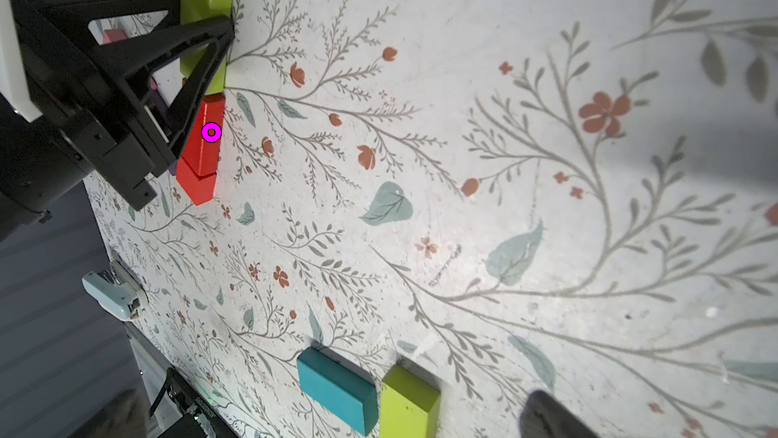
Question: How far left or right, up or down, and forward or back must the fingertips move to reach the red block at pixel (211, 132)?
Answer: The move is 9cm left, 1cm up and 19cm forward.

